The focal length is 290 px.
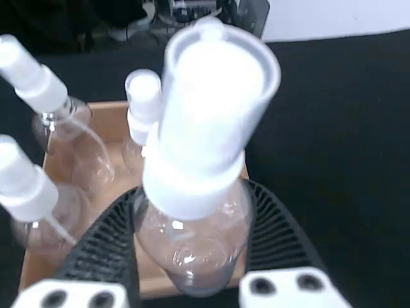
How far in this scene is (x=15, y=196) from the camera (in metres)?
0.131

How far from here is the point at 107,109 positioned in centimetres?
25.0

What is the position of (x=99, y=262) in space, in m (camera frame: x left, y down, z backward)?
(0.031, 0.034, -0.088)

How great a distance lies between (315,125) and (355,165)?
2.26 inches

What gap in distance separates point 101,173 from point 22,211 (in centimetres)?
11.6

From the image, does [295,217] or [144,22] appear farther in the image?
[144,22]

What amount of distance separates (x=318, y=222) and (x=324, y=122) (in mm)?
115

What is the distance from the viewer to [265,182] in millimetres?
276

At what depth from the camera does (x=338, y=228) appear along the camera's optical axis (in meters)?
0.259

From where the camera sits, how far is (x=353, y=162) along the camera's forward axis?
296 millimetres

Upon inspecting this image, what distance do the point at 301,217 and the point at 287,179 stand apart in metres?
0.038

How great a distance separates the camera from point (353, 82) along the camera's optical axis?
13.86 inches

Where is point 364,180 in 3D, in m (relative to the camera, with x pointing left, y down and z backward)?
(-0.160, 0.029, -0.287)

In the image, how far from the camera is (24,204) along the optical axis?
0.134 meters

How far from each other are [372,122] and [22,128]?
0.384 m

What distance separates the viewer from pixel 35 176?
0.134 metres

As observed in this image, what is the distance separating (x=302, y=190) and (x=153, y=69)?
0.219 meters

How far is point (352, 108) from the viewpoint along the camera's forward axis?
33.2 centimetres

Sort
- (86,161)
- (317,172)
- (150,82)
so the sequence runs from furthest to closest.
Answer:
(317,172), (86,161), (150,82)

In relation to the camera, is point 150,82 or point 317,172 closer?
point 150,82

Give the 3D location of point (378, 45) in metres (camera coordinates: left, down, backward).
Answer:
(-0.237, -0.142, -0.392)

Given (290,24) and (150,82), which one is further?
(290,24)

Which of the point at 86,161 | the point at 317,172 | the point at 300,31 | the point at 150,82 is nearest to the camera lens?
the point at 150,82
